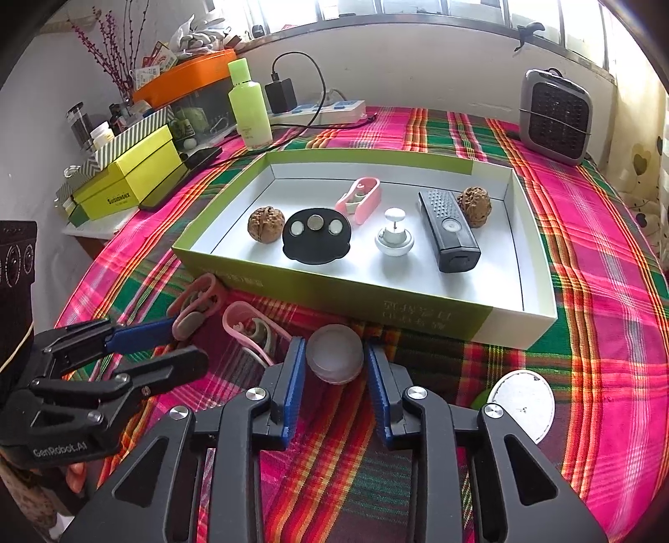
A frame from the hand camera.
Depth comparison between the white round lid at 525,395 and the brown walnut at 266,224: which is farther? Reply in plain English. Of the white round lid at 525,395 and the brown walnut at 266,224, the more remote from the camera is the brown walnut.
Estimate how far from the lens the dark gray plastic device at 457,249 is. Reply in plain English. The z-distance from the camera to the dark gray plastic device at 457,249 is 13.4 centimetres.
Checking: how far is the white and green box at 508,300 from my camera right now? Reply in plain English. The white and green box at 508,300 has a depth from the camera of 13.1 centimetres.
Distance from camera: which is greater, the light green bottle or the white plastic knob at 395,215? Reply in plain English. Of the pair the light green bottle and the white plastic knob at 395,215, the one farther out is the light green bottle.
